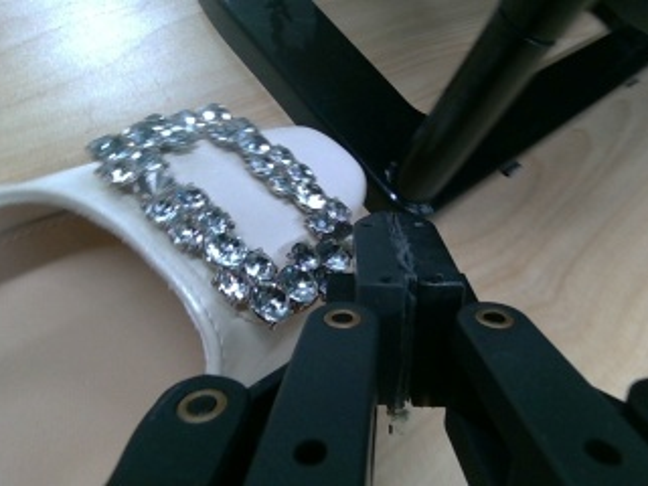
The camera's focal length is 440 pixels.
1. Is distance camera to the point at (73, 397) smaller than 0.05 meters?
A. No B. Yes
A.
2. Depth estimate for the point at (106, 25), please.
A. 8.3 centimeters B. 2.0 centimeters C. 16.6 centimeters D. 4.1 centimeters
C.
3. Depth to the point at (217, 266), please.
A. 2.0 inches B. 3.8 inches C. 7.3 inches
B.
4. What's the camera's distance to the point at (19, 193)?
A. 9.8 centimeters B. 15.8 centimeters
A.
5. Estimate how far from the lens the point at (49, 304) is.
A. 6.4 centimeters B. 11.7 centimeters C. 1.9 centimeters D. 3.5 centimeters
B.
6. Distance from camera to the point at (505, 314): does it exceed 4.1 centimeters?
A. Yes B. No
A.
